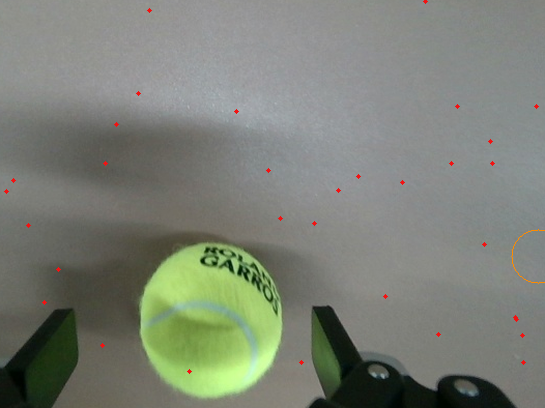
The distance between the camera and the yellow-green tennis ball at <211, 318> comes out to 16.6 cm.
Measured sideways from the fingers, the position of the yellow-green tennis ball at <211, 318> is 0.7 cm to the right.
